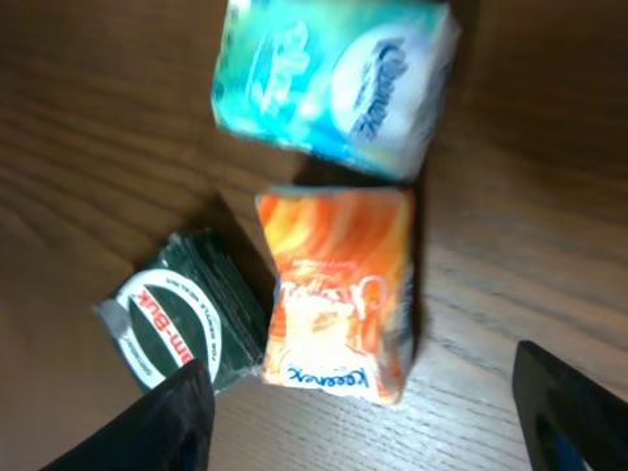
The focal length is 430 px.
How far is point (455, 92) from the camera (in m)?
0.147
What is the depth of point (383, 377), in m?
0.139
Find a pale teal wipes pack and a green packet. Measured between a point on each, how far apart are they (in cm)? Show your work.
Pale teal wipes pack: at (332, 69), depth ~ 12.6 cm
Green packet: at (181, 314), depth ~ 17.0 cm
Gap in the image plane ~ 10.3 cm
Depth gap = 17.0 - 12.6 = 4.4 cm
Distance = sqrt(gap in the image plane**2 + depth gap**2) = sqrt(10.3**2 + 4.4**2) = 11.2 cm
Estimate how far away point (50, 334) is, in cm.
23.3
